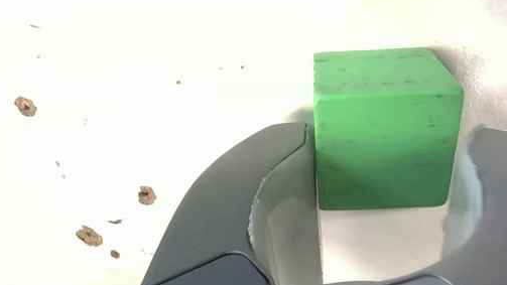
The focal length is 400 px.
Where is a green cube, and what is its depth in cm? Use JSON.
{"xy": [388, 103], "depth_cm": 10.2}
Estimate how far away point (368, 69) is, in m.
0.117
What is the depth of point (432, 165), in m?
0.110
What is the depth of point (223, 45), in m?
0.136
